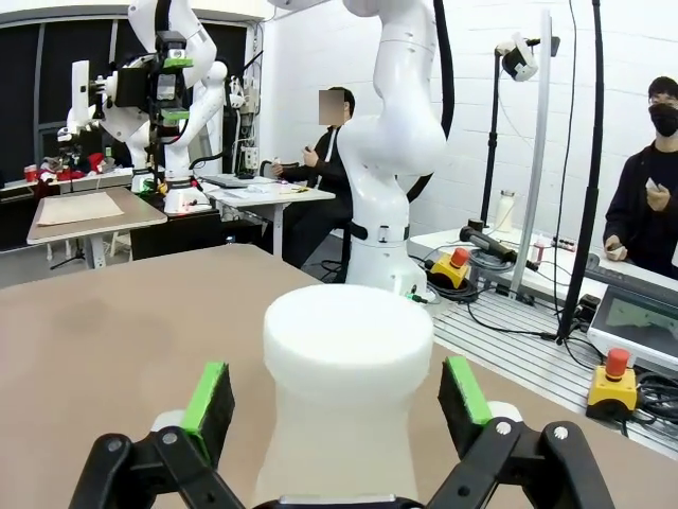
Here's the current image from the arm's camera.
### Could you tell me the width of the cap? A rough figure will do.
45 mm.

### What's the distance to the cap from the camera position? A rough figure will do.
100 mm.

